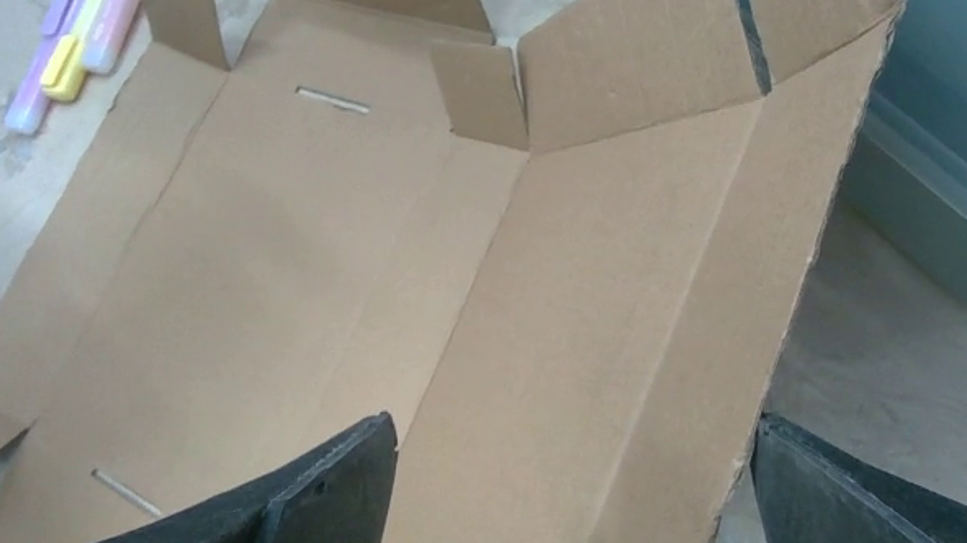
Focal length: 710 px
distance from fingertips to the cardboard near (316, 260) (centimeters)?
Answer:
Around 29.9 cm
